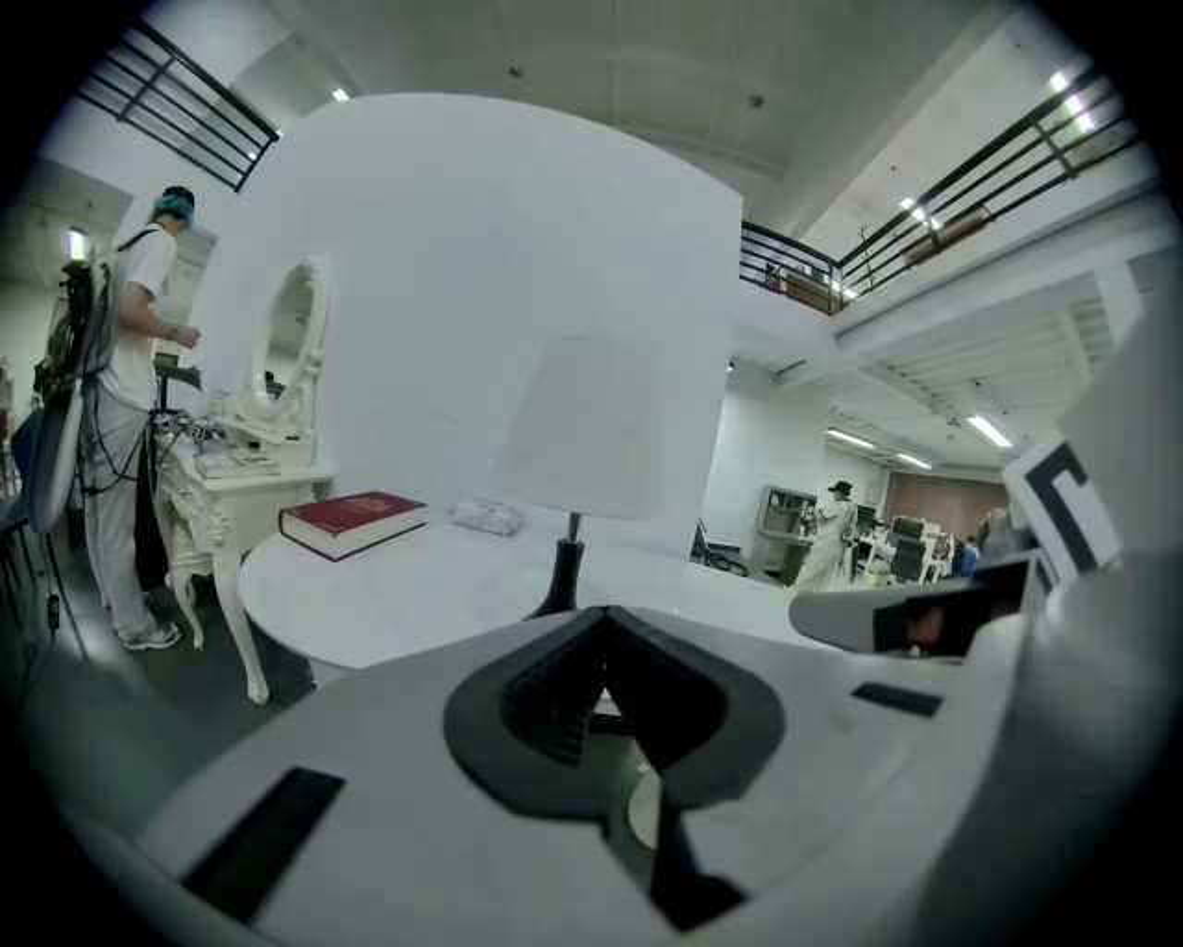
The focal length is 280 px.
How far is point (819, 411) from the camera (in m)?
3.32
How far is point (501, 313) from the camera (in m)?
0.74
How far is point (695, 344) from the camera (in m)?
0.74
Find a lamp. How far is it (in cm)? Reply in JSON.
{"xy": [581, 448], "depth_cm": 25.1}
